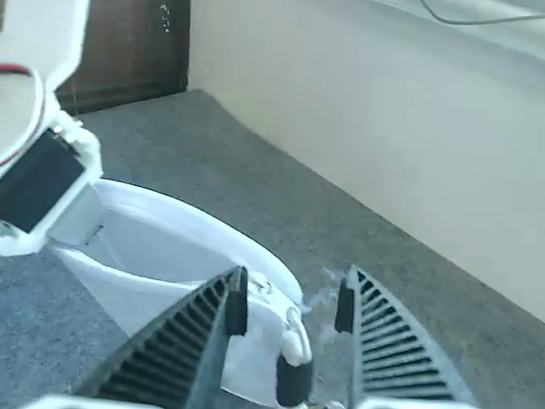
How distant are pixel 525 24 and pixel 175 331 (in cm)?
36.2

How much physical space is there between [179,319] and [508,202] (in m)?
0.395

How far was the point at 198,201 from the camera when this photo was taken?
0.471 metres

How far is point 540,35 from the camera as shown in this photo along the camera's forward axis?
325mm

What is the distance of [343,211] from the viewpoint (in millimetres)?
502

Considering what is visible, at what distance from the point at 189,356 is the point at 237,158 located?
1.560ft

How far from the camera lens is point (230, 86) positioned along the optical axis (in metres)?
0.661

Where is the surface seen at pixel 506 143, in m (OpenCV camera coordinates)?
(0.217, -0.057, 0.390)

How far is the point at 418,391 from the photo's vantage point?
80 mm

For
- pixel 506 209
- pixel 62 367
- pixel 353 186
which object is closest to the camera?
pixel 62 367

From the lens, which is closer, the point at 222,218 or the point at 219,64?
the point at 222,218

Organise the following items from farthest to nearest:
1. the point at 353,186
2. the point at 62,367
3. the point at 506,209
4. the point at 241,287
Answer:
the point at 353,186 > the point at 506,209 > the point at 62,367 > the point at 241,287

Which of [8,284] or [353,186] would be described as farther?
[353,186]

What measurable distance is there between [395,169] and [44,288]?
37.0cm

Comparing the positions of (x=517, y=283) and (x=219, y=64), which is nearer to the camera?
(x=517, y=283)

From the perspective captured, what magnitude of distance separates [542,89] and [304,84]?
0.901ft

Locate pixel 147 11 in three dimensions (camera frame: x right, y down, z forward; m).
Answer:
(-0.180, -0.279, 0.615)

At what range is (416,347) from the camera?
9.1 cm

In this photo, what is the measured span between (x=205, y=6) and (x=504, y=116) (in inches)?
18.11

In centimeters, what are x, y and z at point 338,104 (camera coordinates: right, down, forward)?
(8.2, -12.3, 51.8)

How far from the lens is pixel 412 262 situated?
1.468ft

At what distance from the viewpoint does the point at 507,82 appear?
1.220ft

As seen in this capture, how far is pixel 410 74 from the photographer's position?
0.437 meters
